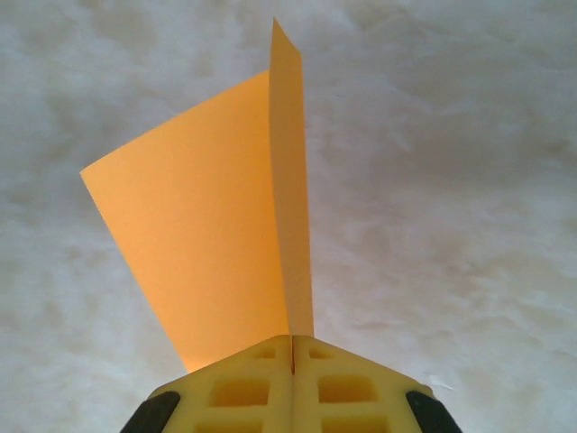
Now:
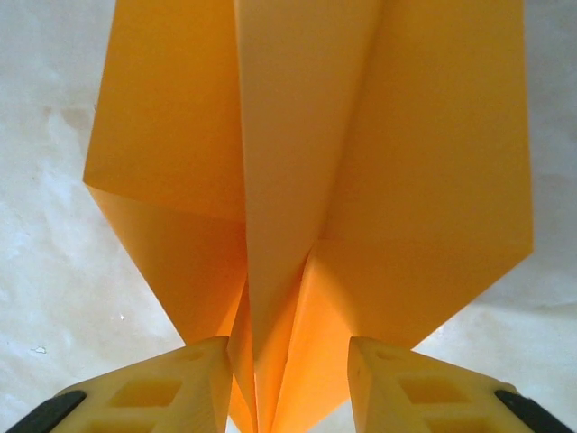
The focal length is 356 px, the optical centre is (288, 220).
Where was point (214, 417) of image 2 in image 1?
on the gripper
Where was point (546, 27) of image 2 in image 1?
[331, 212]
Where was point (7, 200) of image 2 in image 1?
[128, 287]
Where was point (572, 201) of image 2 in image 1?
[356, 275]
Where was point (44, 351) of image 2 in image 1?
[127, 371]
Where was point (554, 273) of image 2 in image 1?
[358, 308]
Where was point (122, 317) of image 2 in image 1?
[170, 346]
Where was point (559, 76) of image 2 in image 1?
[339, 228]
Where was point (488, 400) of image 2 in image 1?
on the gripper
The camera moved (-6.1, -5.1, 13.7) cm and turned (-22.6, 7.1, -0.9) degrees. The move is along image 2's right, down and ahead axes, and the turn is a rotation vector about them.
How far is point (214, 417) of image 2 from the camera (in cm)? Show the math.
Match in image 1: it moves with the camera, so can't triangulate
Depth by eye ≈ 7.4 cm
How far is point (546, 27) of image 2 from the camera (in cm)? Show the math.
Match in image 1: (331, 212)
Lens distortion: small
Without the rotation = (331, 212) rotated by (22.6, -7.1, 0.9) degrees = (289, 63)
Shift in x = 289 - 546 = -257 px
Pixels from centre = 289 - 288 = 1 px
Depth = (focal length · move right - pixels from centre · move ahead) / shift = (356 · (-6.1) - 1 · 13.7) / (-257) = (-2171.6 - 13.7) / (-257) = -2185.3 / (-257) = 8.5 cm
